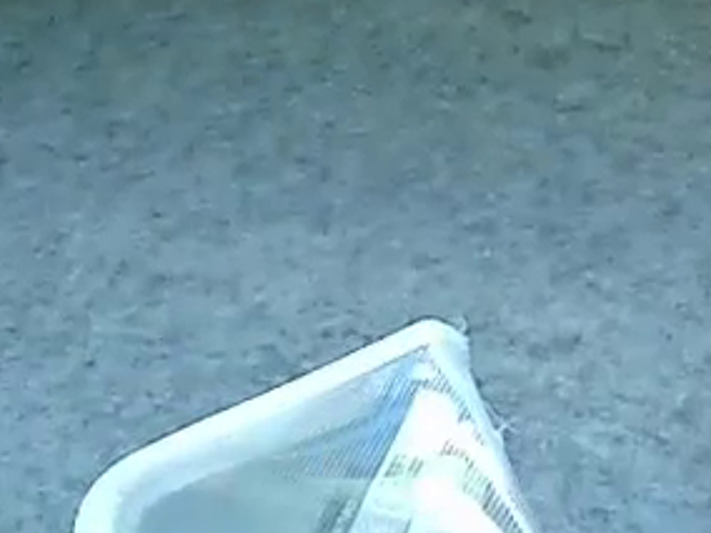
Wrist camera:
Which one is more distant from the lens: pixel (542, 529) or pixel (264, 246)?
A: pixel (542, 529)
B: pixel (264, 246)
B: pixel (264, 246)
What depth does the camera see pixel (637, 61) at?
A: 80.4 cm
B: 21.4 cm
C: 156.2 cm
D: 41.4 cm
D: 41.4 cm
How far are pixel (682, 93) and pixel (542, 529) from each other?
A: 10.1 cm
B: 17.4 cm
B: 17.4 cm
